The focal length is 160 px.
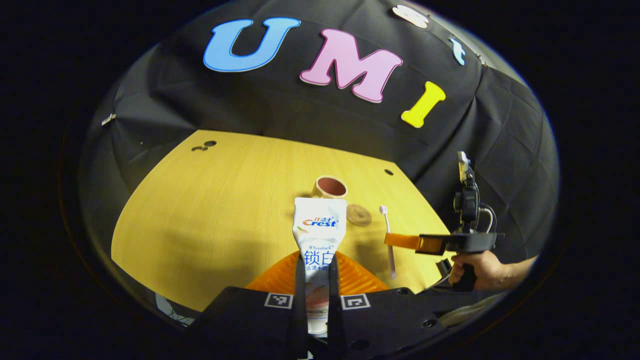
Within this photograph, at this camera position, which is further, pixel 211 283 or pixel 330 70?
pixel 330 70

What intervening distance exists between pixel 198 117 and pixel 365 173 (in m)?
0.772

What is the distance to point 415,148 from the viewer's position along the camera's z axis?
0.745m

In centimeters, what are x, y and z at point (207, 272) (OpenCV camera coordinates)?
(-20.8, 18.4, 19.9)

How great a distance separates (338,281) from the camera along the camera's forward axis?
8.6 cm

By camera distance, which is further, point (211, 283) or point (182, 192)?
point (182, 192)

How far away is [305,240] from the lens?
0.392 feet

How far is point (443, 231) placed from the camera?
0.496 m

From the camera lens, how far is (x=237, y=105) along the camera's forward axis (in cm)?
48.1

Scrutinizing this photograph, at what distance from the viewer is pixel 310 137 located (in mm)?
656

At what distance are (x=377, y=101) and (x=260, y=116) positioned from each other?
472mm

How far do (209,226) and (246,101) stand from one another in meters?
0.500

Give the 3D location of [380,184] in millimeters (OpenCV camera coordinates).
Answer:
(248, -1, 617)

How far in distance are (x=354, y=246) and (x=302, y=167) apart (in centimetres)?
34.1

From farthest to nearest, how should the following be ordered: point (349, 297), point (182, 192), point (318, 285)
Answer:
point (182, 192), point (318, 285), point (349, 297)

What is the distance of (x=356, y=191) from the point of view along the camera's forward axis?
0.529m

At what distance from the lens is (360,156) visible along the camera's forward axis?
2.505 ft

